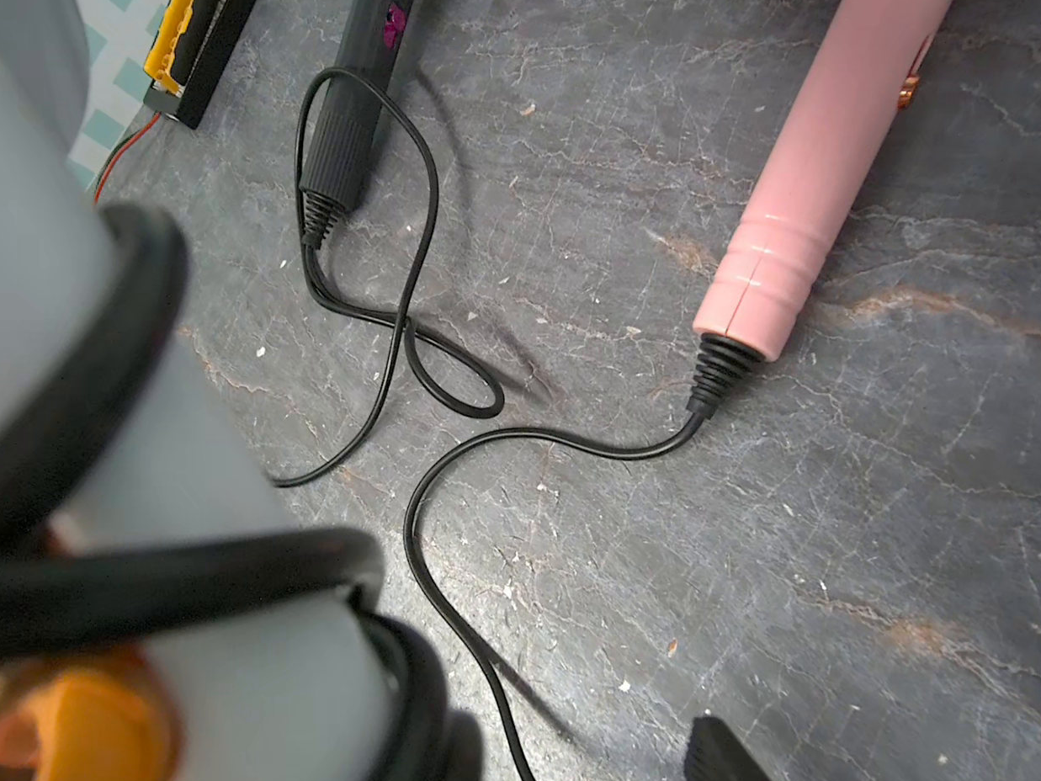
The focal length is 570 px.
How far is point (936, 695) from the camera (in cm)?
18.6
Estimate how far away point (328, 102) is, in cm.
33.8
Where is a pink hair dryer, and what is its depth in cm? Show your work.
Position in the image: (857, 87)
Opposite edges: (782, 128), (868, 169)
Size in the image = √((868 - 782)² + (169 - 128)²) = 95 px
Physical size ≈ 3.3 cm
Depth = focal length · physical size / size in the image = 570 · 3.3 / 95 = 19.8 cm
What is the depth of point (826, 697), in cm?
20.0
